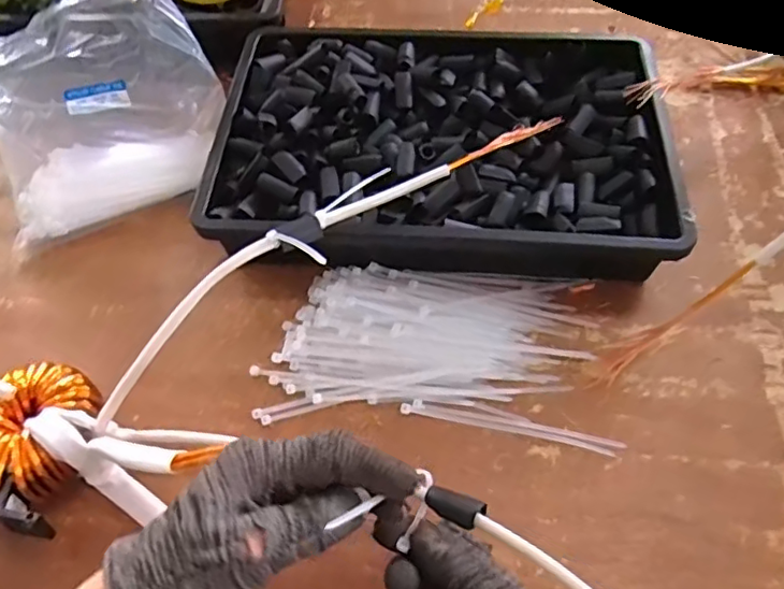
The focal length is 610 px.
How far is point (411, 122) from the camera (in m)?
0.493
